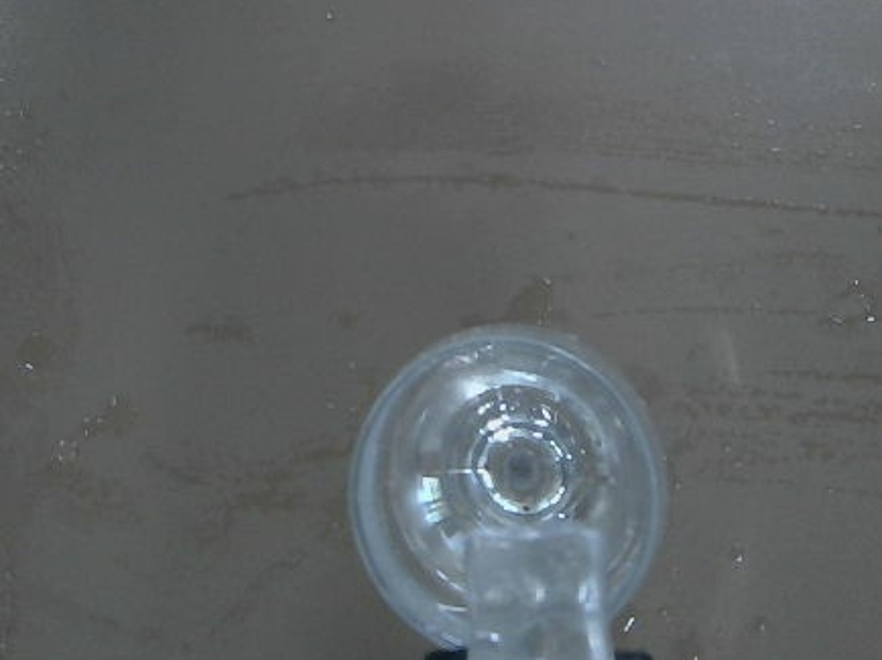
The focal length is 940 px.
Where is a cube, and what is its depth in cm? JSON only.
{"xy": [533, 604], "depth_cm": 17.3}
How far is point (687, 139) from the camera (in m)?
0.40
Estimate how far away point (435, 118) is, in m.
0.41
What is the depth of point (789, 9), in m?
0.41
